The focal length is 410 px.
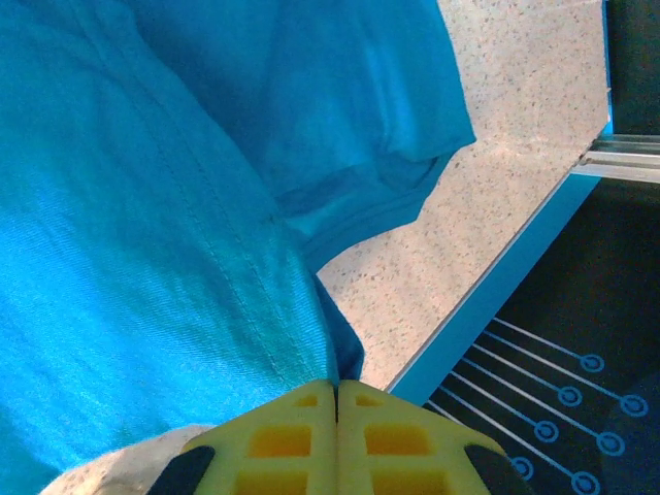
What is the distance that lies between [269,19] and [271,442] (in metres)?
0.191

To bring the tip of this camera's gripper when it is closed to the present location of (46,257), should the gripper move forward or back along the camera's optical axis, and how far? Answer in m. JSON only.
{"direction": "forward", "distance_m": 0.040}

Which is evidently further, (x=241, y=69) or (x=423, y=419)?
(x=241, y=69)

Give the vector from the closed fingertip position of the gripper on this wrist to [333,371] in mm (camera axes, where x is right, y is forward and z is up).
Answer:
(-1, 9, 4)

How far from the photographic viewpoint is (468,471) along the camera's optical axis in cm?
5.6

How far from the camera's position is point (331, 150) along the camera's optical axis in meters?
0.231

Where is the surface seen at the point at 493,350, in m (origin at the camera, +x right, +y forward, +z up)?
(0.157, 0.390, -0.095)

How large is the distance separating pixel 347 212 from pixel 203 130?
0.400 ft

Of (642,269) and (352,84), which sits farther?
(642,269)

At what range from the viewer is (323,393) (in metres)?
0.082

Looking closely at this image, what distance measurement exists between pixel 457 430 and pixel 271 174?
0.173m

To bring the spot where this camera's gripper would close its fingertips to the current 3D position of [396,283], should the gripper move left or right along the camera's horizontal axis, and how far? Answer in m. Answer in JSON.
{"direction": "right", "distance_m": 0.047}

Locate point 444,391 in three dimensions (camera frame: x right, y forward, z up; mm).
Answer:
(107, 381, -132)

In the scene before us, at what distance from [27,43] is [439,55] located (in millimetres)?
213

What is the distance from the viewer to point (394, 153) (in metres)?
0.252

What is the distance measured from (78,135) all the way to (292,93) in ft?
0.362

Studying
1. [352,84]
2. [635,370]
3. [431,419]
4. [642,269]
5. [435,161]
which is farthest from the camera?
[642,269]

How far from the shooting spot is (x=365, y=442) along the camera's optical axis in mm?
65

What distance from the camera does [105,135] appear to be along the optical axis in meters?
0.134

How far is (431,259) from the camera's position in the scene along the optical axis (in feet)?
1.047

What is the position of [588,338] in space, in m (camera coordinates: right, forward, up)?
(0.228, 0.355, -0.077)

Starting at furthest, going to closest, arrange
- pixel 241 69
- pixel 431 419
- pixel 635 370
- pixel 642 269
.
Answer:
pixel 642 269 > pixel 635 370 > pixel 241 69 > pixel 431 419

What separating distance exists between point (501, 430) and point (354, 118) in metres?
0.280

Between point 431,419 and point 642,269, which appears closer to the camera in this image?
point 431,419

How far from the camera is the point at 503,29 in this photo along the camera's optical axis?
297 mm

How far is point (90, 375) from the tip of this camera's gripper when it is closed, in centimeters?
10.9

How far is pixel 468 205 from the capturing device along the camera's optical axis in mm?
328
